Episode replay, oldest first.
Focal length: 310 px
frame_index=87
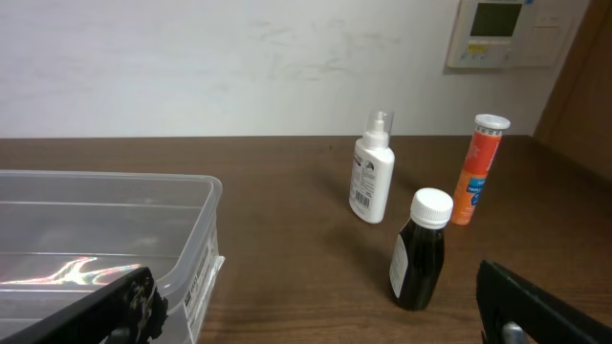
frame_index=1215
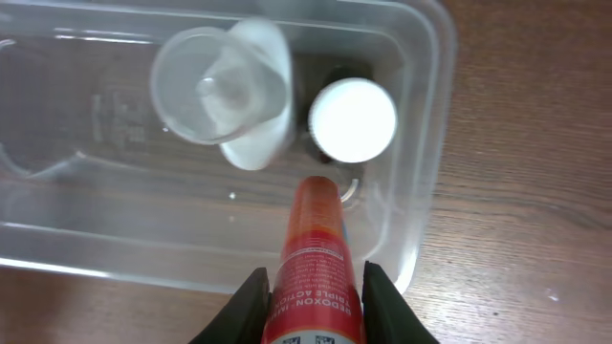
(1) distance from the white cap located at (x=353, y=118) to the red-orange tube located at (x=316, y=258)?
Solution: 49 mm.
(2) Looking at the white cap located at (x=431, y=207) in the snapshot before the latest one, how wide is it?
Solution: 29 mm.
